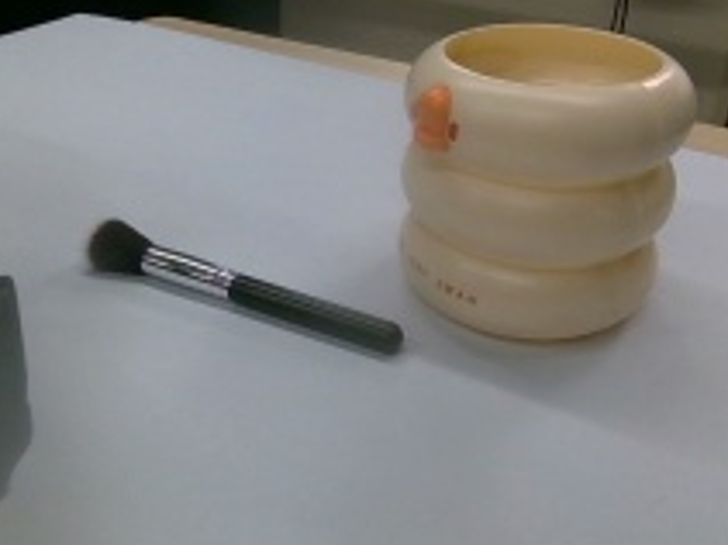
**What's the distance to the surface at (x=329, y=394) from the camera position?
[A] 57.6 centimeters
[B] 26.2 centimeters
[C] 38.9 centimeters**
[B]

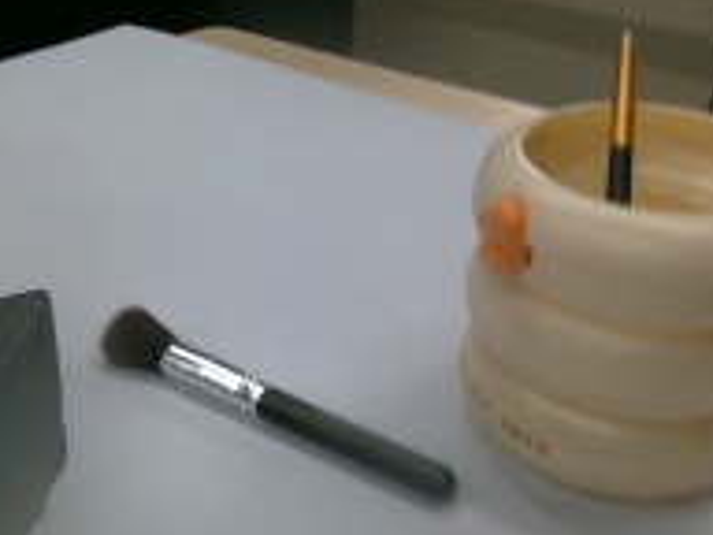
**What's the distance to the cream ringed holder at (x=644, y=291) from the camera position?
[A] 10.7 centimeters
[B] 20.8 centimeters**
[B]

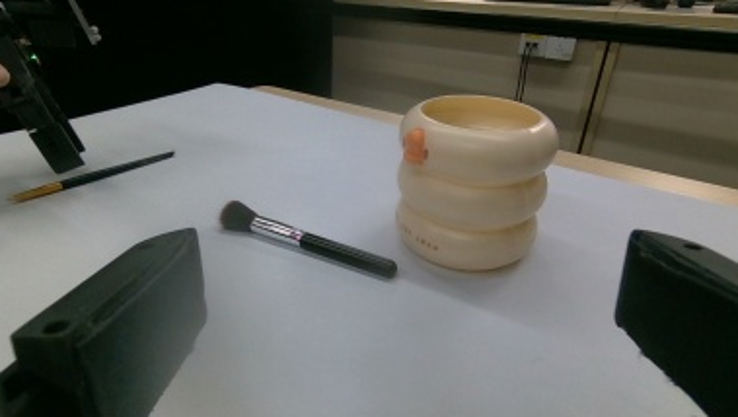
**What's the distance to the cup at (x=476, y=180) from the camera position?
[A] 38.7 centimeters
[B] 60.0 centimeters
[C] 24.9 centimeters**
[C]

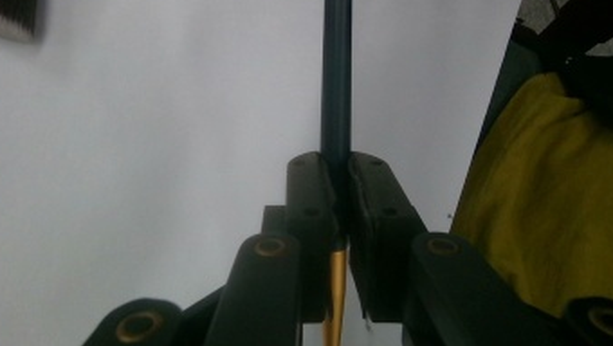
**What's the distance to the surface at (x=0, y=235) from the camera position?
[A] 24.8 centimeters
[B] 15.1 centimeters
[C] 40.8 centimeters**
[B]

